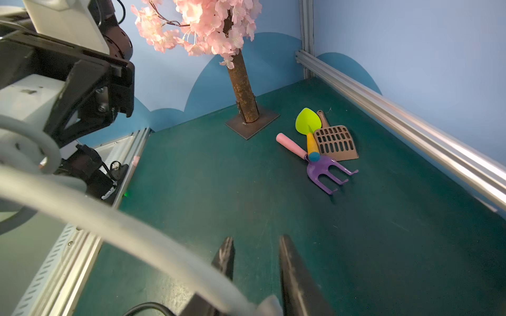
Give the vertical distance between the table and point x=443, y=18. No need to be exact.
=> 9 in
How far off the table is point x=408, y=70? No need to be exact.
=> 5 in
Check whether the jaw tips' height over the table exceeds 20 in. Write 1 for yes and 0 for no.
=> 0
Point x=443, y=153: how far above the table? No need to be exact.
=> 3 in
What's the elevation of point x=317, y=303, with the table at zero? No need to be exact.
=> 10 in
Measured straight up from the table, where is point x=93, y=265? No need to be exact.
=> 0 in
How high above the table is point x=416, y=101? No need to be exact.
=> 4 in
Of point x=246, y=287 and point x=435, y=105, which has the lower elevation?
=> Point x=246, y=287
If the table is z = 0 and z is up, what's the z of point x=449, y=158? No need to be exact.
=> 3 in
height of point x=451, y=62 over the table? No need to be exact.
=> 7 in
